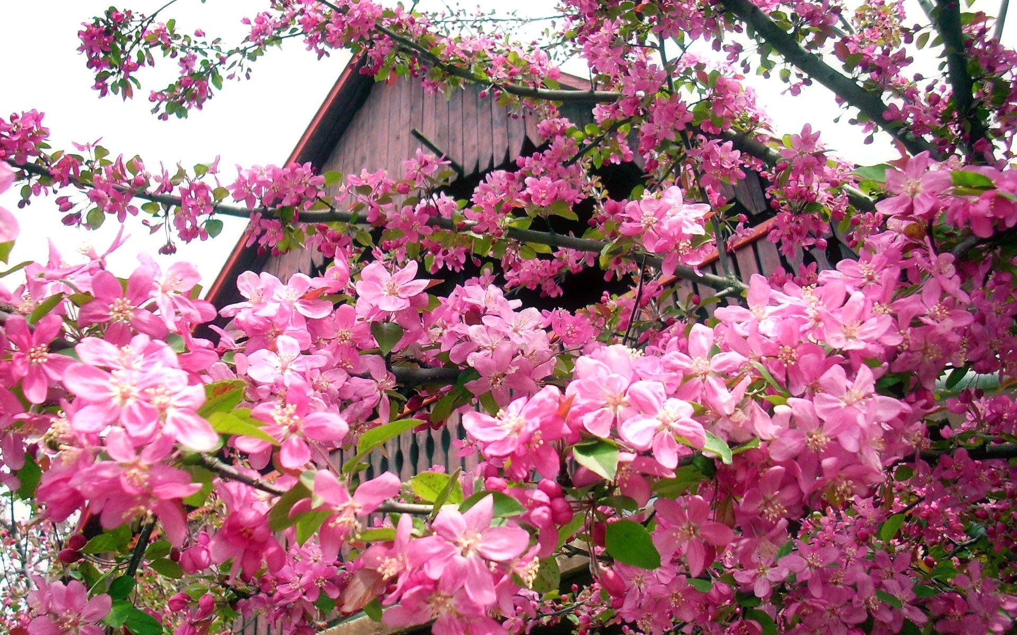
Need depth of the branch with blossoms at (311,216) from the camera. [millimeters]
1202 mm from the camera.
